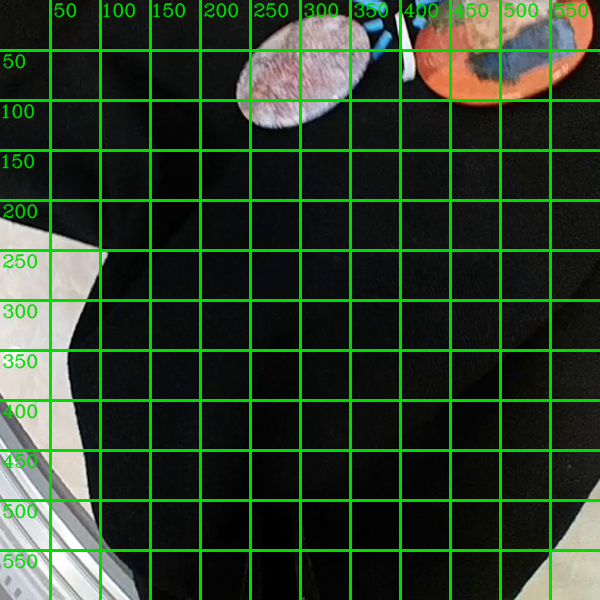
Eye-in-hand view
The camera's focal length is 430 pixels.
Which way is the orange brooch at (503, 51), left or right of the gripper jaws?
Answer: right
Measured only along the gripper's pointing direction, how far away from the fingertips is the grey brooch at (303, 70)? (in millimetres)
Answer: about 66 mm
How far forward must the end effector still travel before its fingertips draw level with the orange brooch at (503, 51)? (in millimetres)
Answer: about 30 mm
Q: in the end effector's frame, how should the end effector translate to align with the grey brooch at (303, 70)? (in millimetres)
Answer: right by 10 mm, up by 101 mm
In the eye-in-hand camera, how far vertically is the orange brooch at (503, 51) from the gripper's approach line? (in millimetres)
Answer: up by 107 mm
